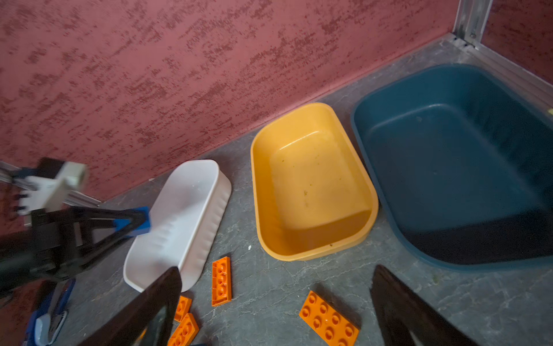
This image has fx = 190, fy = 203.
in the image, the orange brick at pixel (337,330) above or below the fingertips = Below.
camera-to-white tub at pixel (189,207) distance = 472 millimetres.
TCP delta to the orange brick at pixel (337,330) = 74 millimetres to the right; 166 millimetres down; 56 millimetres forward.
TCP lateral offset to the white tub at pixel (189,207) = 199 millimetres to the left.
